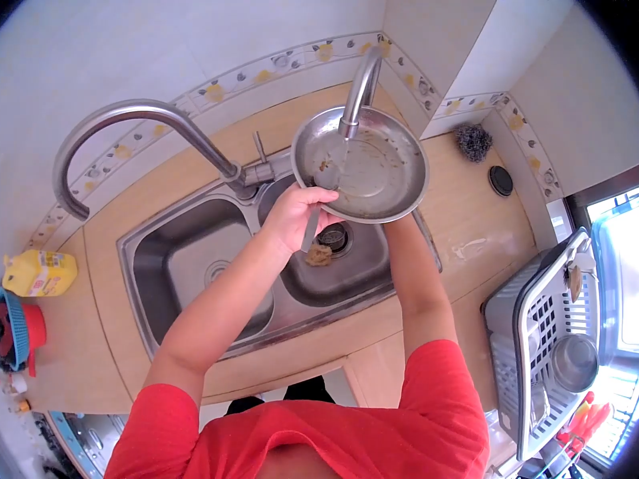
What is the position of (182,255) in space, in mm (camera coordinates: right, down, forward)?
(-388, 43, 618)

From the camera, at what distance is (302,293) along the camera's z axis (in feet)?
1.913

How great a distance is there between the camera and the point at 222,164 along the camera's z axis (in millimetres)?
369

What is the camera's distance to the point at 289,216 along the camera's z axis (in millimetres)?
295

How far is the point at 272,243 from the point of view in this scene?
29.6 cm

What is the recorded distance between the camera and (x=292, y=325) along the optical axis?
18.19 inches

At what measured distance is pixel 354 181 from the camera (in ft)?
1.199

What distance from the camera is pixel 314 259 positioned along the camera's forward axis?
600mm

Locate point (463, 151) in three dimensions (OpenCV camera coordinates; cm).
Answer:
(33.6, -20.6, 46.8)

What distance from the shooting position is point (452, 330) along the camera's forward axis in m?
0.294

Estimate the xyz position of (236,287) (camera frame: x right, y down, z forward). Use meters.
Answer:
(-0.101, 0.059, 0.283)

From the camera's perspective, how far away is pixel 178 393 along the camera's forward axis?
0.608 ft

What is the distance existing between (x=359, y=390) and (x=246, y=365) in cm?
23.9

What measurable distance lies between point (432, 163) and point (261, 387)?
0.625 meters
